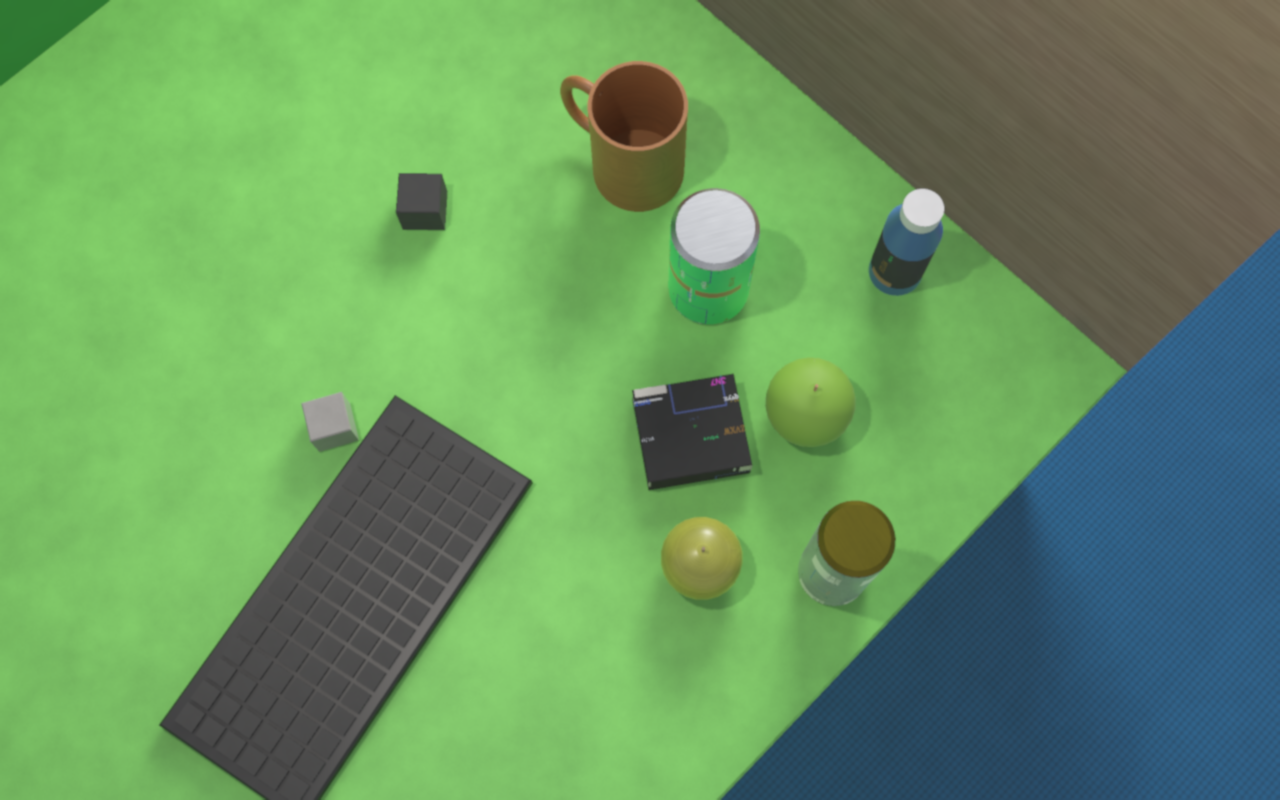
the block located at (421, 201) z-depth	1.111 m
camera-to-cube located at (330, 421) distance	1.061 m
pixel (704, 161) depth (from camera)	1.159 m
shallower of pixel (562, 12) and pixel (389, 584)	Pixel (389, 584)
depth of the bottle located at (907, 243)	1.035 m
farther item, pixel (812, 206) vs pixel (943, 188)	Pixel (943, 188)
